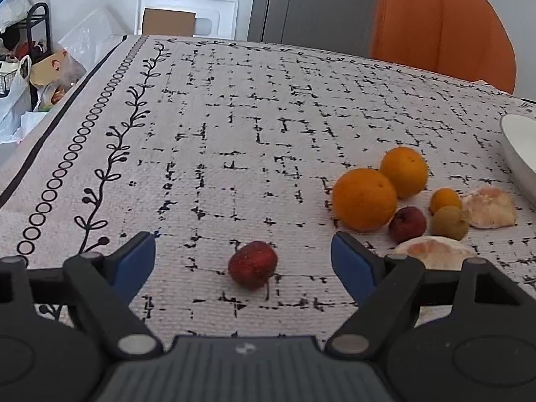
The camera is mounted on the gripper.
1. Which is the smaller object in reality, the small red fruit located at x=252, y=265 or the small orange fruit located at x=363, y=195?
The small red fruit
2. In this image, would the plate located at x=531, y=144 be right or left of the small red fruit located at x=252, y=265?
Right
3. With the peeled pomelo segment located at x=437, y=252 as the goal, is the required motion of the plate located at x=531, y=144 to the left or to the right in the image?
Left
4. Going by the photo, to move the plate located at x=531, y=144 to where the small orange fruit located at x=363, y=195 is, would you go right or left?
Left
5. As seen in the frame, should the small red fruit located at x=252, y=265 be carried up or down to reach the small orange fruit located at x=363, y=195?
Up
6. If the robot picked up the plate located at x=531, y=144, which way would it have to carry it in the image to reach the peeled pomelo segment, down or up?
Down
